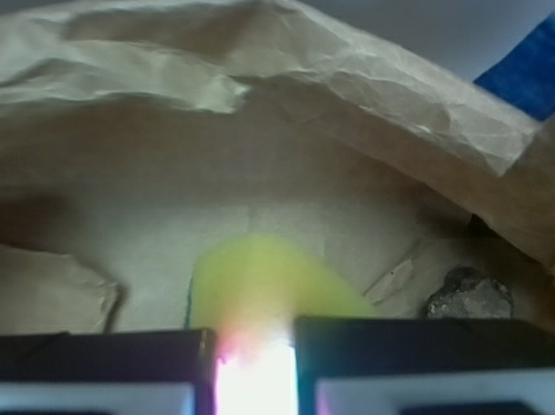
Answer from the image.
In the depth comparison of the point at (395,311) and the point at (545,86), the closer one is the point at (545,86).
